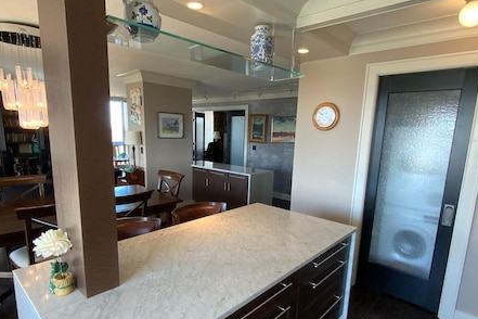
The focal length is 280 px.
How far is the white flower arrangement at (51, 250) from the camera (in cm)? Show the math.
Opposite edges: (53, 229), (53, 276)
True size ≈ 18.3 cm
Size in pixels = 276 - 229 = 47 px
Depth = focal length · true size / size in pixels = 280 · 18.3 / 47 = 109.0 cm
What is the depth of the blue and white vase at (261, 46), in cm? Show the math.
Opposite edges: (261, 23), (261, 69)
True size ≈ 28.4 cm
Size in pixels = 69 - 23 = 46 px
Depth = focal length · true size / size in pixels = 280 · 28.4 / 46 = 172.9 cm
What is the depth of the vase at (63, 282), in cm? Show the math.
Opposite edges: (49, 284), (75, 284)
True size ≈ 10.5 cm
Size in pixels = 75 - 49 = 26 px
Depth = focal length · true size / size in pixels = 280 · 10.5 / 26 = 113.1 cm
